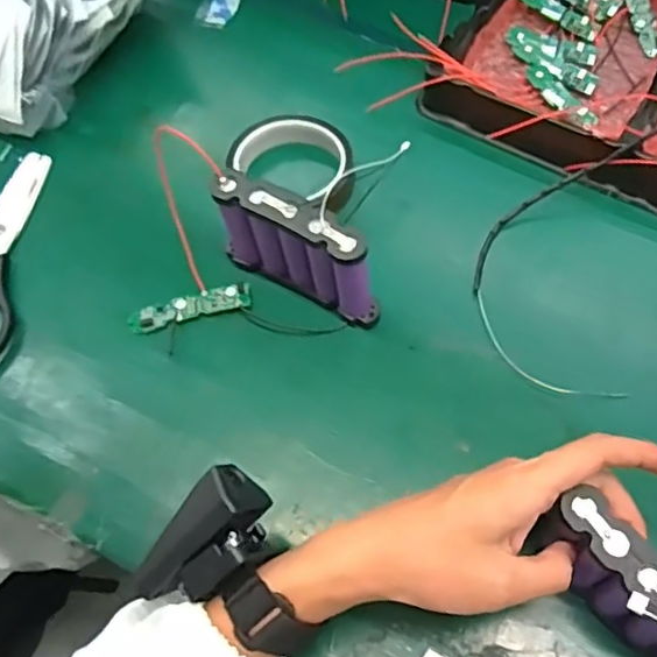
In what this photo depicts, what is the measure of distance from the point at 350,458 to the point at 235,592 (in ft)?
0.424

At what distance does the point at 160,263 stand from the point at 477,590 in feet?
1.059

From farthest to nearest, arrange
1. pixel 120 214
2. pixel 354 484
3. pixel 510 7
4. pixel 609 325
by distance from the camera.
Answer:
pixel 510 7, pixel 120 214, pixel 609 325, pixel 354 484

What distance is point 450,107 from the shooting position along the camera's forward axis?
22.40 inches

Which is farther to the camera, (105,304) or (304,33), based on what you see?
(304,33)

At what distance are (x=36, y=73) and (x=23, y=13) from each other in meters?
0.042

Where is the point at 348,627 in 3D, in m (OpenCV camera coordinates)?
(0.013, 0.169, 0.367)

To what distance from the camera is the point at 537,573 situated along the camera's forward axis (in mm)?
298

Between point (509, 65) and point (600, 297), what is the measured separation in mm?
240

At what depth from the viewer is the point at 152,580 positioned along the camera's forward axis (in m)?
0.335

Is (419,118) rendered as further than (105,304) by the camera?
Yes

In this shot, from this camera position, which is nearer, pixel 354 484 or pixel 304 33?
pixel 354 484

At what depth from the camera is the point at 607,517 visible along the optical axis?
1.007 feet

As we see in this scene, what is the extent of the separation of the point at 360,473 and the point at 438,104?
0.330 m

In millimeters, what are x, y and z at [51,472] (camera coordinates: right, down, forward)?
(-165, 90, 438)

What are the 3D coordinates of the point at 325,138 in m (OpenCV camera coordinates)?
(0.002, -0.147, 0.538)

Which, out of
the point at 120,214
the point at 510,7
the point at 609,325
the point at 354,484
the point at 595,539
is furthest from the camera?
the point at 510,7

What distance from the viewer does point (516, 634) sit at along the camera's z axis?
0.354 metres

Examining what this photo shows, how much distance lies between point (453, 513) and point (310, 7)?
1.728 feet

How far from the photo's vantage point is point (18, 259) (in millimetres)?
528

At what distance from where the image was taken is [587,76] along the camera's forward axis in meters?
0.555

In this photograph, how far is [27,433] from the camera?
1.493 feet

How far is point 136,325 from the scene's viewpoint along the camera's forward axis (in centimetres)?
48.4
